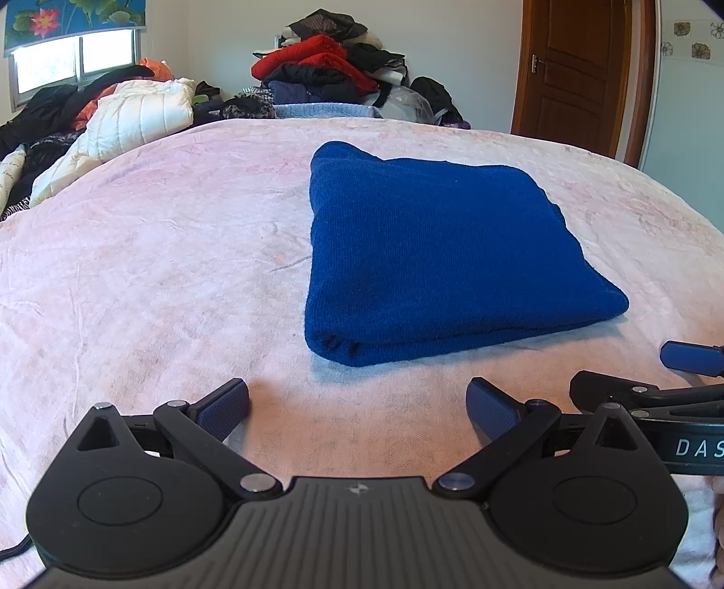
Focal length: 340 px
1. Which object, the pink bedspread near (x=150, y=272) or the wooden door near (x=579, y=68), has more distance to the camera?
the wooden door
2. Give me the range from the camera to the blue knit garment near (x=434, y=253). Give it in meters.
about 0.188 m
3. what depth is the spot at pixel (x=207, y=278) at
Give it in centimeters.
about 19.5 cm
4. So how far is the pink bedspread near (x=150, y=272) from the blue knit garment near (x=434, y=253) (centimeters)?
about 18.3 cm
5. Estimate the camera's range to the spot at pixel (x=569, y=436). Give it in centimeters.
about 7.9 cm
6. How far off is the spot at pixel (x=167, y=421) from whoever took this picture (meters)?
about 0.080 m
